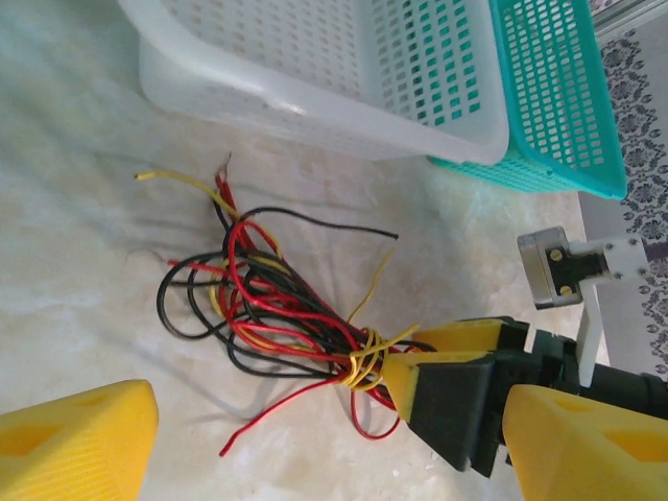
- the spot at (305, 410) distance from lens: 27.0cm
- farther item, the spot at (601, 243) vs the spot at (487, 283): the spot at (487, 283)
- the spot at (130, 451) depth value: 8.4cm
